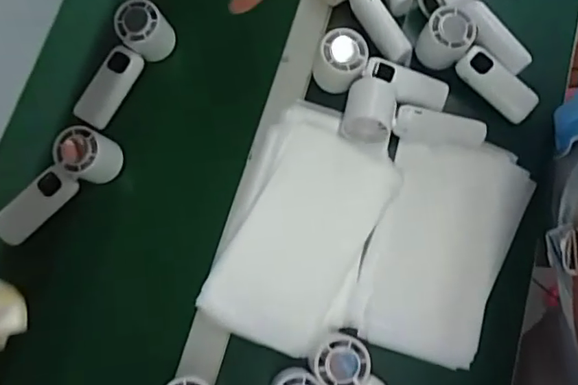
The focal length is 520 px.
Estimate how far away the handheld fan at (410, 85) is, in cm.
60.0
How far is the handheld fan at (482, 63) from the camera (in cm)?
59.6
